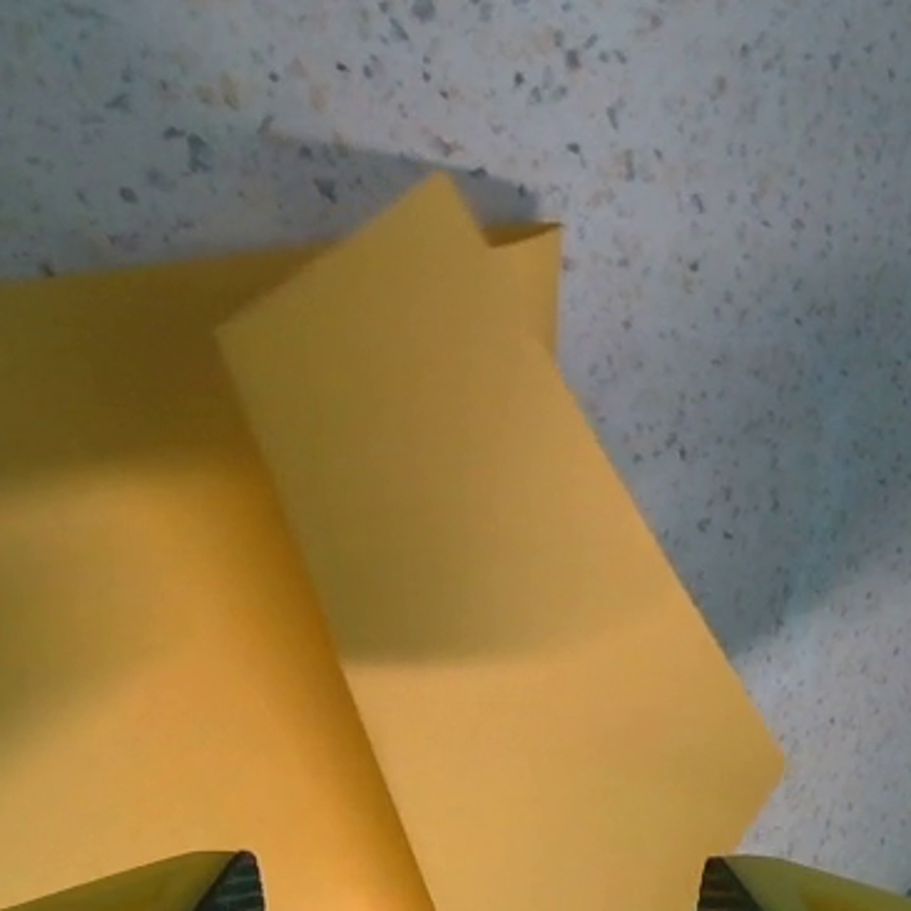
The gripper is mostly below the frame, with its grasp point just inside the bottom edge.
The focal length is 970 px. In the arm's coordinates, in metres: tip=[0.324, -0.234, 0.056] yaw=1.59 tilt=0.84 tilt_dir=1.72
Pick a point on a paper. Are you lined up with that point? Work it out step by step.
Paper: pixel (125, 665)
Going straight down, the gripper lands at: (210, 728)
Error right in the picture ≈ -0.010 m
Error up in the picture ≈ 0.012 m
Picture right, in the arm's axes = (cos(yaw), sin(yaw)) = (cos(1.59), sin(1.59)) = (-0.019, 1.000)
Picture up, in the arm's axes = (-sin(yaw), cos(yaw)) = (-1.000, -0.019)
Move = error right × picture right + error up × picture up = -0.010 × (-0.019, 1.000) + 0.012 × (-1.000, -0.019) = (-0.012, -0.010) m
Target = tip + move = (0.324, -0.234) + (-0.012, -0.010) = (0.312, -0.244) m
Length of the move = √((-0.012)² + (-0.010)²) = 0.016 m
Lined up (within 0.02 m)? 0.016 < 0.02, so yes
